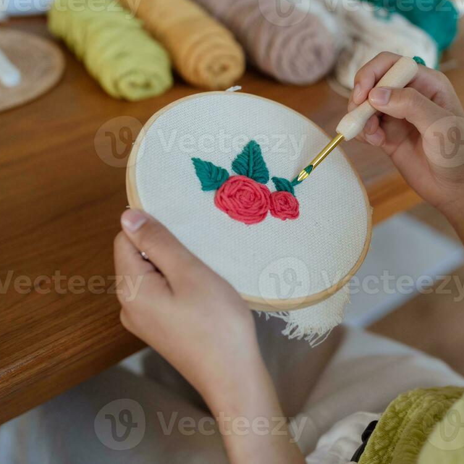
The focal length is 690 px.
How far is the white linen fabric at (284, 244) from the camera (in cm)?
59.8
